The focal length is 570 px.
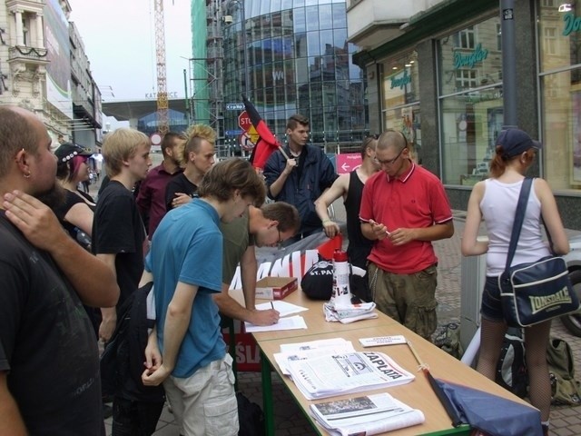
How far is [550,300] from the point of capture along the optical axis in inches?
122

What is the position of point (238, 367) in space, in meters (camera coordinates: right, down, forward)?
(-0.42, 1.20, 4.60)

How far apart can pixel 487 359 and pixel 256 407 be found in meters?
1.42

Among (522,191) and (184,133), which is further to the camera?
(184,133)

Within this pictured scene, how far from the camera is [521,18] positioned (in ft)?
36.9

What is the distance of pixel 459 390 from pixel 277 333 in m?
1.19

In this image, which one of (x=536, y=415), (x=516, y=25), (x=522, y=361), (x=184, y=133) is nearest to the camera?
(x=536, y=415)

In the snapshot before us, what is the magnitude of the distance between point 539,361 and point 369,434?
1.80m

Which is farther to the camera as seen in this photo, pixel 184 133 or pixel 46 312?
pixel 184 133

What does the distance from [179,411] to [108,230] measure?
121 centimetres

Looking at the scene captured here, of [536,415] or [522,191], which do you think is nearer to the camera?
[536,415]

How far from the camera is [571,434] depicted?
3.61 m

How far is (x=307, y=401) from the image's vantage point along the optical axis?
227cm

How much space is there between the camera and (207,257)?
239 centimetres

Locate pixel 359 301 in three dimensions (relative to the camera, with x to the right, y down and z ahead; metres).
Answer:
(0.44, 0.53, 3.63)

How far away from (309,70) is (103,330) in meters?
48.7

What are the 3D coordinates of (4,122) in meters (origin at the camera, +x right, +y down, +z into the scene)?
(-0.75, -0.25, 1.50)

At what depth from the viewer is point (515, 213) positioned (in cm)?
315

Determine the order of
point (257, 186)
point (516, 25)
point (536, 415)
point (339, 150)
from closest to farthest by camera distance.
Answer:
point (536, 415), point (257, 186), point (516, 25), point (339, 150)

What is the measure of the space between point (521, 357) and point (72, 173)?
11.3ft

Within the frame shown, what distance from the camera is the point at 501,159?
327cm

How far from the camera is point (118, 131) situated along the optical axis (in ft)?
12.0

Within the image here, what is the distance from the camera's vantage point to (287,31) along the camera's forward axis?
50469mm
